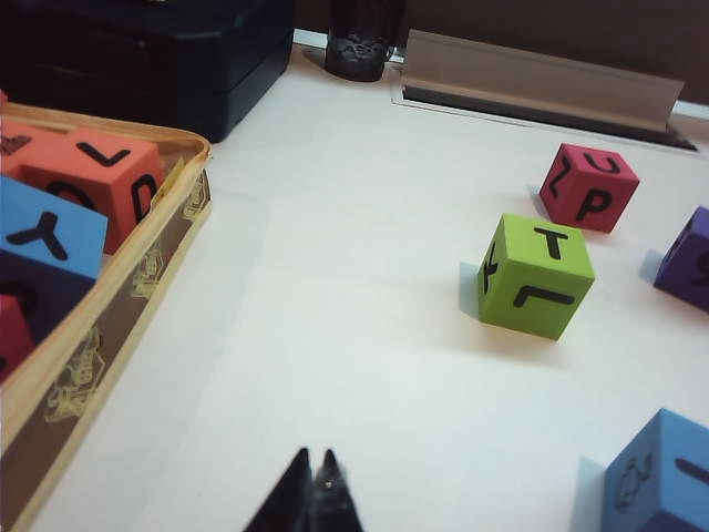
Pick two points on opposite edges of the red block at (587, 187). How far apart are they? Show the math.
Actual span ≈ 6.9 cm
Edges: (546, 179), (630, 197)
Apparent span = √((630 − 546)² + (197 − 179)²) = 86 px
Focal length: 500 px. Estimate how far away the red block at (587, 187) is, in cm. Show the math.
Depth = focal length × actual span ÷ apparent span = 500 × 6.9 ÷ 86 = 40.1 cm
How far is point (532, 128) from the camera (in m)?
0.593
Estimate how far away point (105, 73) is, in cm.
37.9
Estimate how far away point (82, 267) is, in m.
0.219
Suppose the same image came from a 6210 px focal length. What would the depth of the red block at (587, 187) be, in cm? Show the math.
Depth = focal length × actual span ÷ apparent span = 6210 × 6.9 ÷ 86 = 498.2 cm
